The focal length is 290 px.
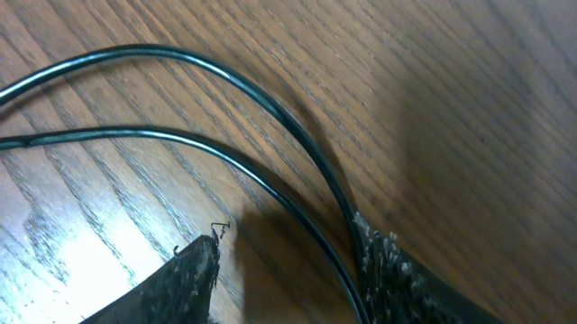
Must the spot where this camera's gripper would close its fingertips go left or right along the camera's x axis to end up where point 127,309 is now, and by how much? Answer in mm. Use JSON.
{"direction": "left", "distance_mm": 31}

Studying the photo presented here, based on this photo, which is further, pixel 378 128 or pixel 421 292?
pixel 378 128

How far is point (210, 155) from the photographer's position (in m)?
0.119

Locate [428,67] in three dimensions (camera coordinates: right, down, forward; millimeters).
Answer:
(64, -42, 130)

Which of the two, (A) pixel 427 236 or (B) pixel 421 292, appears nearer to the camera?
(B) pixel 421 292

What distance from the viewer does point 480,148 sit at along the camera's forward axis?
127mm

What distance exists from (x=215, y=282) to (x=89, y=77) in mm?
97

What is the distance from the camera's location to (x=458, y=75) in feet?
0.429

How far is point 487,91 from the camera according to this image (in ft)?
0.429

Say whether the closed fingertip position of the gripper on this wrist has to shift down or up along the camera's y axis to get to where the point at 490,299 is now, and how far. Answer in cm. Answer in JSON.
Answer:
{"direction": "down", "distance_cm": 2.3}

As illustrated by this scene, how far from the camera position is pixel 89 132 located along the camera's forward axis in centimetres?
11.5

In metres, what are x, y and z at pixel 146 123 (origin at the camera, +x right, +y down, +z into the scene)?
(-0.057, -0.015, 0.118)

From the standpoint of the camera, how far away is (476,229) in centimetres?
12.3

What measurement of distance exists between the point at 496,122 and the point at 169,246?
149mm

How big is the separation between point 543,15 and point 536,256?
0.111m

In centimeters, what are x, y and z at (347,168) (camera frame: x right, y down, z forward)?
(2.6, 0.3, 12.2)

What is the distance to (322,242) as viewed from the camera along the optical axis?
4.63 inches

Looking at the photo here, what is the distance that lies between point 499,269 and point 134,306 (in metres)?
0.137

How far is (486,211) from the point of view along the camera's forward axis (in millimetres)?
124

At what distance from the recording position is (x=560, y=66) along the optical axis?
0.442 feet

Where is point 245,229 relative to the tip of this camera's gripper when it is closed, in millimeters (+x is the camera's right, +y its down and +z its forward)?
(-16, -7, 21)

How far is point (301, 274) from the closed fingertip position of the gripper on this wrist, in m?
0.024

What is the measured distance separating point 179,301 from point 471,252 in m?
0.116

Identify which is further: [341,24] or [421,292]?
[341,24]

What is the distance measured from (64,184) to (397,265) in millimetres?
123
